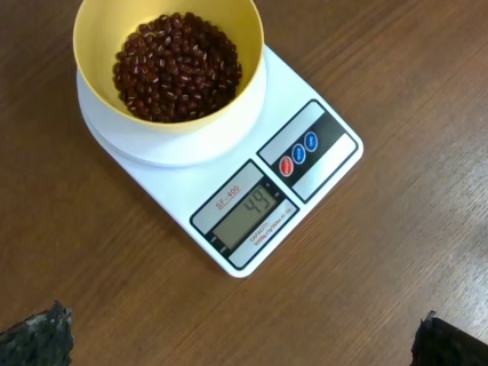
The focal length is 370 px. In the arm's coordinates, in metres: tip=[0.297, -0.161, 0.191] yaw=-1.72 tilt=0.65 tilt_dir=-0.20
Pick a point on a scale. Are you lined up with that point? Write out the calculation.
Scale: pixel (237, 177)
Going straight down, the gripper lands at: (236, 296)
Error right in the picture ≈ -0.001 m
Error up in the picture ≈ 0.090 m
Picture right, in the arm's axes = (cos(yaw), sin(yaw)) = (cos(-1.72), sin(-1.72)) = (-0.149, -0.989)
Picture up, in the arm's axes = (-sin(yaw), cos(yaw)) = (0.989, -0.149)
Move = error right · picture right + error up · picture up = -0.001 · (-0.149, -0.989) + 0.090 · (0.989, -0.149) = (0.089, -0.012) m
Target = tip + move = (0.297, -0.161) + (0.089, -0.012) = (0.386, -0.173) m
Length of the move = √(0.089² + (-0.012)²) = 0.090 m
Lined up (within 0.02 m)? 0.090 ≥ 0.02, so no
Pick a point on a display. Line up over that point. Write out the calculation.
Display: pixel (256, 204)
Going straight down, the gripper lands at: (236, 296)
Error right in the picture ≈ 0.014 m
Error up in the picture ≈ 0.071 m
Picture right, in the arm's axes = (cos(yaw), sin(yaw)) = (cos(-1.72), sin(-1.72)) = (-0.149, -0.989)
Picture up, in the arm's axes = (-sin(yaw), cos(yaw)) = (0.989, -0.149)
Move = error right · picture right + error up · picture up = 0.014 · (-0.149, -0.989) + 0.071 · (0.989, -0.149) = (0.068, -0.024) m
Target = tip + move = (0.297, -0.161) + (0.068, -0.024) = (0.365, -0.185) m
Length of the move = √(0.068² + (-0.024)²) = 0.072 m
Lined up before the move (within 0.02 m)? 0.072 ≥ 0.02, so no
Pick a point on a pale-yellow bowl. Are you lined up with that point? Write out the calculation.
Pale-yellow bowl: pixel (109, 18)
Going straight down, the gripper lands at: (236, 296)
Error right in the picture ≈ -0.092 m
Error up in the picture ≈ 0.187 m
Picture right, in the arm's axes = (cos(yaw), sin(yaw)) = (cos(-1.72), sin(-1.72)) = (-0.149, -0.989)
Picture up, in the arm's axes = (-sin(yaw), cos(yaw)) = (0.989, -0.149)
Move = error right · picture right + error up · picture up = -0.092 · (-0.149, -0.989) + 0.187 · (0.989, -0.149) = (0.199, 0.063) m
Target = tip + move = (0.297, -0.161) + (0.199, 0.063) = (0.496, -0.098) m
Length of the move = √(0.199² + 0.063²) = 0.209 m
Lined up (within 0.02 m)? 0.209 ≥ 0.02, so no
